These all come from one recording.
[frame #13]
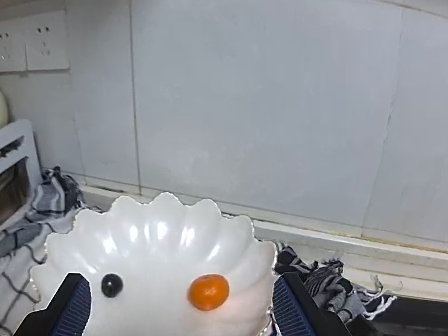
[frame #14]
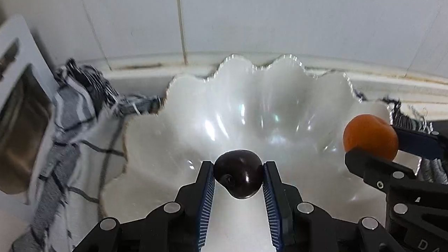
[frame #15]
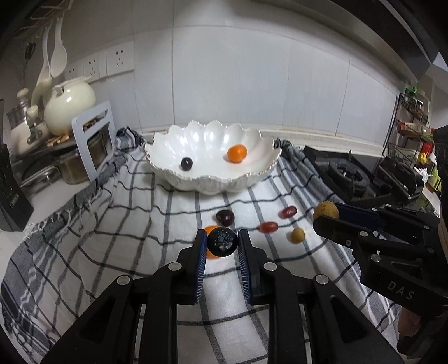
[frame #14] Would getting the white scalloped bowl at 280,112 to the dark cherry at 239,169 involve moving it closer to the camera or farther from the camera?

closer

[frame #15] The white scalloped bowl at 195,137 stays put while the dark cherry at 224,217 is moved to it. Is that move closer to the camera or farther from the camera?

farther

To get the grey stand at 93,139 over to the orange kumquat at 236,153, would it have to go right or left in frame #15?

right

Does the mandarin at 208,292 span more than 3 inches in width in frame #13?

nope

